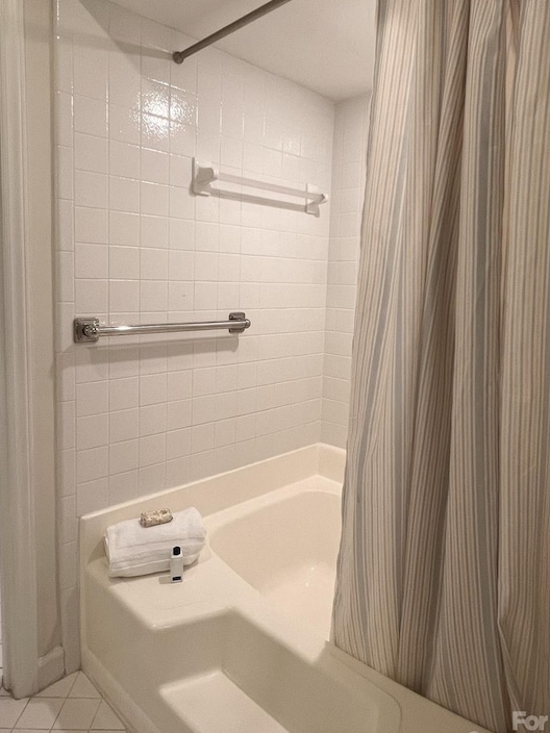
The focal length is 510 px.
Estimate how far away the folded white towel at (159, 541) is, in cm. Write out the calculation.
Opposite edges: (105, 554), (206, 534)
Physical size ≈ 31.6 cm
Apparent size = √((206 - 105)² + (554 - 534)²) = 103 px
Distance from the camera = focal length · physical size / apparent size = 510 · 31.6 / 103 = 156.5 cm
